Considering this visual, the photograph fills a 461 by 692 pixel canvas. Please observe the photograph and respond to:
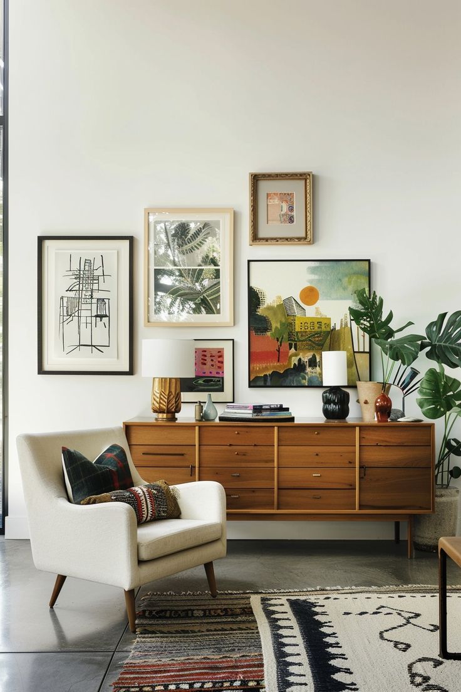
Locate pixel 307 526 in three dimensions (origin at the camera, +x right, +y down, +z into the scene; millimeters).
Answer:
(530, 1237, 4266)

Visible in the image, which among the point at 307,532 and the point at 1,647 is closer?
the point at 1,647

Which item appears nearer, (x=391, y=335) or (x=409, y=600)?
(x=409, y=600)

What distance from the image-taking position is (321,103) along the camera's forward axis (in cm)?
436

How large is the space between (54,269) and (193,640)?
2706 millimetres

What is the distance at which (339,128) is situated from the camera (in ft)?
14.3

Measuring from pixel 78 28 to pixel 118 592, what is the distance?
12.3 ft

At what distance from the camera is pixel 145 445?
3869 millimetres

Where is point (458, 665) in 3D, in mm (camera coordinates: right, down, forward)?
(868, 1217, 2375)

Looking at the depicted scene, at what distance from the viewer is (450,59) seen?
4.35 m

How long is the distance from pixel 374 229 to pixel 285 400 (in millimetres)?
1344

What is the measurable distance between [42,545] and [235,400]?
175cm

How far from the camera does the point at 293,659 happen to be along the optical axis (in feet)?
7.89

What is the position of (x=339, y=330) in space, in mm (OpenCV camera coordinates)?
(755, -110, 4305)

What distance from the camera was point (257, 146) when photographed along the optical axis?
4.36m

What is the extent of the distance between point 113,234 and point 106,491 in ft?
6.57

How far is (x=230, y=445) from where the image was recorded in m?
3.85

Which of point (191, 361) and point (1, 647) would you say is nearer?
point (1, 647)

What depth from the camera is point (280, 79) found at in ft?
14.3

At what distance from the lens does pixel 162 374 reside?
12.7ft

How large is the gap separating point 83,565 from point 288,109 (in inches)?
128
